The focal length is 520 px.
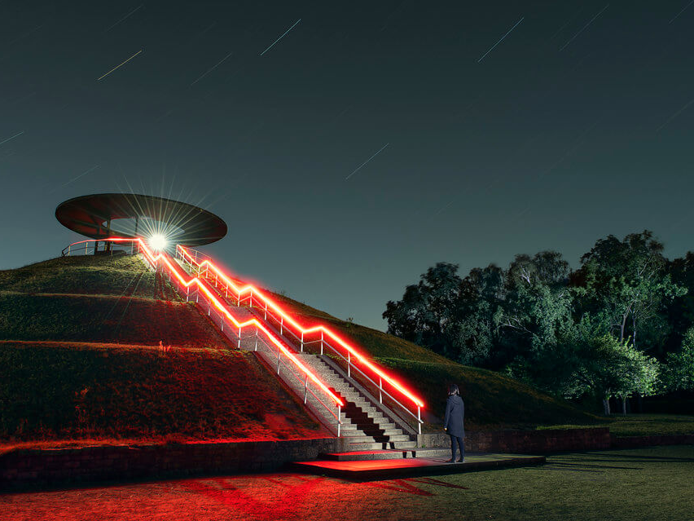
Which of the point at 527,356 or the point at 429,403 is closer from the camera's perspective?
the point at 429,403

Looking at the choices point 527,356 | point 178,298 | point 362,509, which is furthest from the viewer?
point 527,356

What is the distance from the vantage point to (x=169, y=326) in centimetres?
2040

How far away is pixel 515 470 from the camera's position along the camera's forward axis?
39.4 feet

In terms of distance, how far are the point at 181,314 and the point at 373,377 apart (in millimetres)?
8722

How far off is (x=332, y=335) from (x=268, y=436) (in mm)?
6236

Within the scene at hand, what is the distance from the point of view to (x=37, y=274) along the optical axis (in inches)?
1190

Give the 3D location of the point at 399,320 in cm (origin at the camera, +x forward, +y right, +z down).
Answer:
(5868, 590, 670)

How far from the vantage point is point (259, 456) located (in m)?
11.4

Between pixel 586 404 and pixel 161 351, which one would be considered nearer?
pixel 161 351

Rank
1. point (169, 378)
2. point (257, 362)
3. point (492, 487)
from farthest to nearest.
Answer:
point (257, 362)
point (169, 378)
point (492, 487)

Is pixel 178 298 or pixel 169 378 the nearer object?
pixel 169 378

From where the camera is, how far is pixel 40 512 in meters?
7.71

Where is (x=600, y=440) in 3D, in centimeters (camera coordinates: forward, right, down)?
(1676, 817, 581)

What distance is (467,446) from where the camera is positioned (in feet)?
47.7

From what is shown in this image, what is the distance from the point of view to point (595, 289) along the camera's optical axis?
39.6 metres

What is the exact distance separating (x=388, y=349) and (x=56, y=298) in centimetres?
1648

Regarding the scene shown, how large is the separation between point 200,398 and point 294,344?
6923 millimetres

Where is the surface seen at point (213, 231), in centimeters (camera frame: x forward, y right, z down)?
(4832, -1223, -260)

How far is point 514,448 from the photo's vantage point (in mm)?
14983

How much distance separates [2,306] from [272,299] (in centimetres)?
1569

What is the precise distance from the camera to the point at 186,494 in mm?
8887

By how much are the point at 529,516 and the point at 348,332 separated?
75.8 ft
